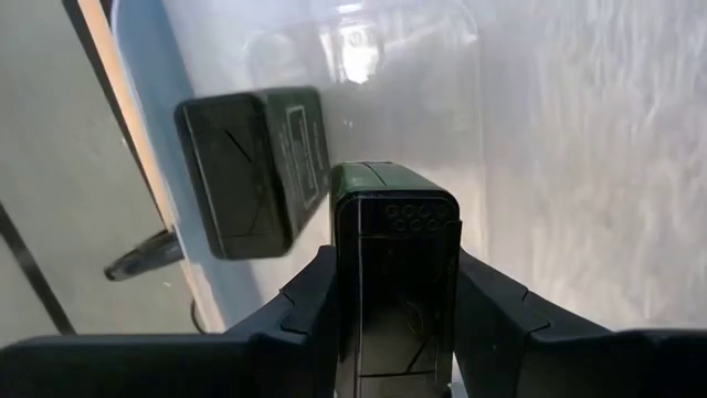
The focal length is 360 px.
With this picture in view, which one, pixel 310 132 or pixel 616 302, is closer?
pixel 310 132

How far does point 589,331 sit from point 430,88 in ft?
0.50

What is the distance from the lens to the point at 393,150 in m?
0.20

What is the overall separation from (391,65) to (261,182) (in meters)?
0.10

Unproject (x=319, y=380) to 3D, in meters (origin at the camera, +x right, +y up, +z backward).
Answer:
(-0.007, -0.034, -0.069)

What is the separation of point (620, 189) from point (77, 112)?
1.37m

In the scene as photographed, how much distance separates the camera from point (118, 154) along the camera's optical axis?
112.6cm

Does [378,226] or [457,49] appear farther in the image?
[457,49]

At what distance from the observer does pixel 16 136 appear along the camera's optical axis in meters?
1.13

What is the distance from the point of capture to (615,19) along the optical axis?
16.9 cm

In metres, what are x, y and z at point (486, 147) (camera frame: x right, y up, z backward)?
(0.071, 0.031, -0.195)

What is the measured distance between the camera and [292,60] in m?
0.19

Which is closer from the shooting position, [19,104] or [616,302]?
[616,302]

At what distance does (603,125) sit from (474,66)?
7.5 centimetres

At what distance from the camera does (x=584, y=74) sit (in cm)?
17.9

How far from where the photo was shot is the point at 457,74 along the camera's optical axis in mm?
184

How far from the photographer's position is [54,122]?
3.620 ft

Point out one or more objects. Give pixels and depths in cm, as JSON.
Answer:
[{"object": "black spice box", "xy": [396, 265], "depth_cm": 8.7}]
